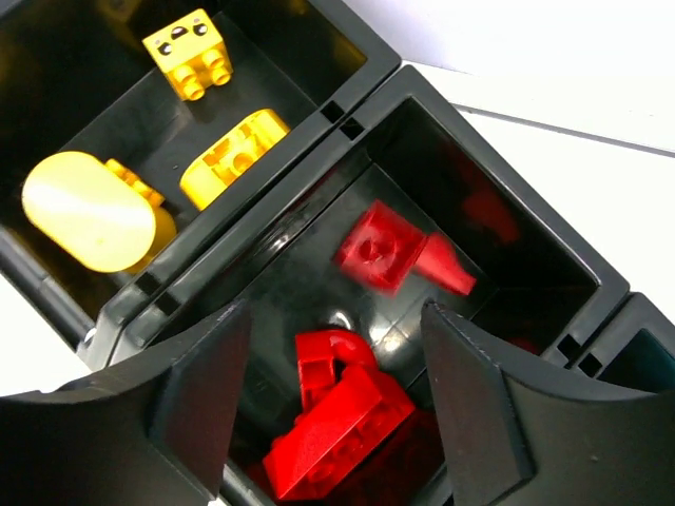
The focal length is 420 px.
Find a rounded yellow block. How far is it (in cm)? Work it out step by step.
Pixel: (74, 197)
Endpoints: (60, 245), (124, 182)
Size in the image = √((124 - 60)² + (245 - 182)²) = 90 px
Real size ≈ 3.9 cm
Distance from the camera = focal length × real size / size in the image = 420 × 3.9 / 90 = 18.2 cm
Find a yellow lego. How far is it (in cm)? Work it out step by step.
Pixel: (188, 52)
Endpoints: (163, 73), (221, 39)
Size in the image = √((221 - 163)² + (73 - 39)²) = 67 px
Real size ≈ 3.2 cm
Distance from the camera = focal length × real size / size in the image = 420 × 3.2 / 67 = 20.1 cm
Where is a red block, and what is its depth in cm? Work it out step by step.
Pixel: (333, 436)
Endpoints: (309, 411), (359, 462)
Size in the image = √((359 - 309)² + (462 - 411)²) = 71 px
Real size ≈ 3.1 cm
Distance from the camera = focal length × real size / size in the image = 420 × 3.1 / 71 = 18.3 cm
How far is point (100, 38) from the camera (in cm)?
18.3
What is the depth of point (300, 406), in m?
0.213
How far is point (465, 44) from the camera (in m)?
0.242
